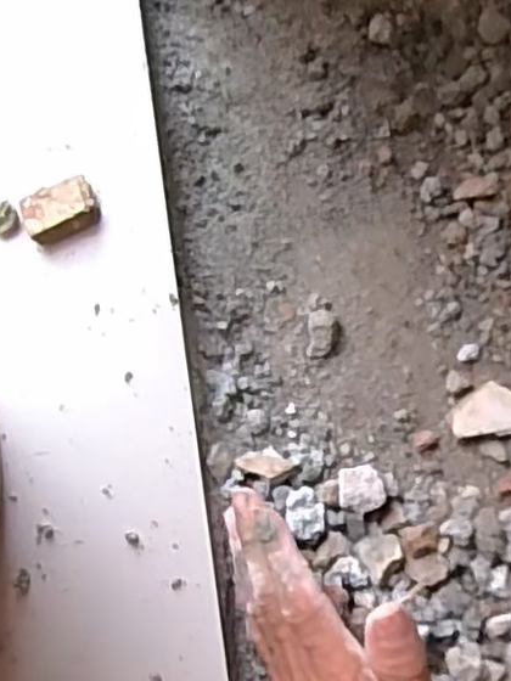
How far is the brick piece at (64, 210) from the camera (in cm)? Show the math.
Edges: (23, 227), (96, 194)
Physical size ≈ 4.1 cm
Size in pixels = √((96 − 23)² + (227 − 194)²) = 80 px
Focal length ≈ 800 px
Distance = focal length × physical size ÷ size in pixels = 800 × 4.1 ÷ 80 = 41.0 cm
